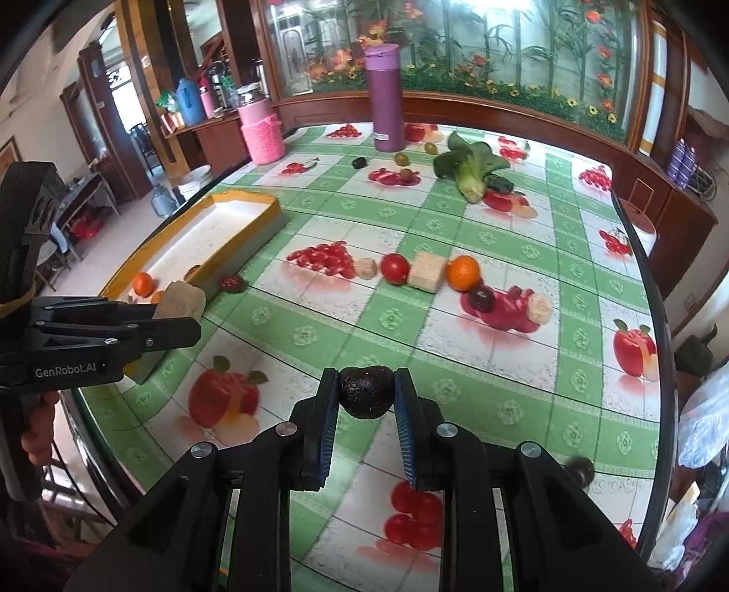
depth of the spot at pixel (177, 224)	14.7 inches
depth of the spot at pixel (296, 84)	44.2 inches
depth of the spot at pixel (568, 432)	6.6 inches
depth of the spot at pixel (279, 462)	2.4 inches
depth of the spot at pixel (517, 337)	9.0 inches
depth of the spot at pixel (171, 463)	7.1 inches
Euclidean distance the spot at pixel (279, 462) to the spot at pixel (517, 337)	9.3 inches
